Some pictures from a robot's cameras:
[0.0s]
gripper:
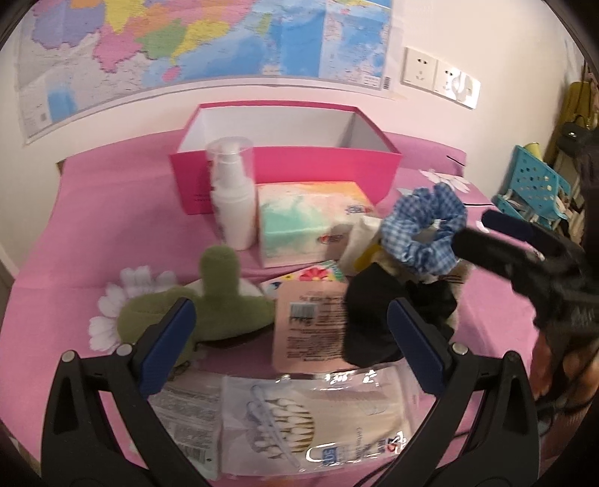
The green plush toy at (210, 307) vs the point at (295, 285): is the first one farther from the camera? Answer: No
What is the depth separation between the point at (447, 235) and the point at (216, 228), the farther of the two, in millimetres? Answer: About 113 mm
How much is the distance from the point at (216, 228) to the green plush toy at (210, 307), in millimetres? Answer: About 150 mm
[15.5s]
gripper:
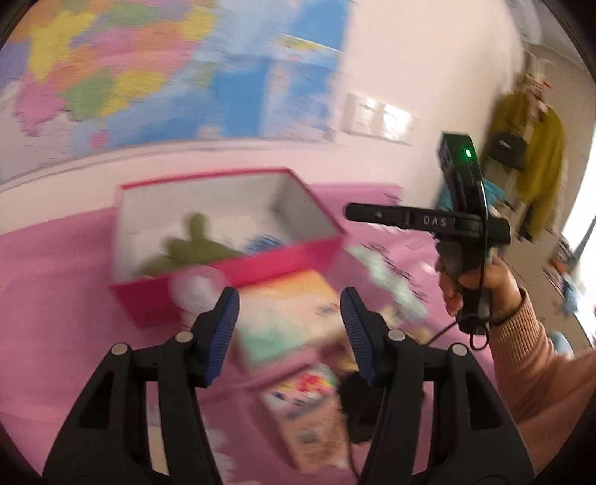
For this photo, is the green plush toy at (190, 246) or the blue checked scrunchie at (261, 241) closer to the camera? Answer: The green plush toy
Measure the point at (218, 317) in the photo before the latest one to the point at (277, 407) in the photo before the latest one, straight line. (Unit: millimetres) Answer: About 79 mm
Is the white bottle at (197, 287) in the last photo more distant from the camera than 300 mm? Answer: No
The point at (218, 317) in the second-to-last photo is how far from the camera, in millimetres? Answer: About 140 mm
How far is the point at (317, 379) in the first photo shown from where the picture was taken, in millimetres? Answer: About 150 mm
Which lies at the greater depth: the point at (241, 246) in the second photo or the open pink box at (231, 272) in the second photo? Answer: The point at (241, 246) in the second photo
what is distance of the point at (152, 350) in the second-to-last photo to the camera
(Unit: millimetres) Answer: About 64 mm
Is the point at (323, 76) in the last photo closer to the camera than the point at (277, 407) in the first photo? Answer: No
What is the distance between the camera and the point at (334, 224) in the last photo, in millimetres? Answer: About 308 mm
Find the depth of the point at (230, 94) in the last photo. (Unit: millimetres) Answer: About 296 mm
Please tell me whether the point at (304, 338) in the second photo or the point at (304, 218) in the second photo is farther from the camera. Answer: The point at (304, 218) in the second photo
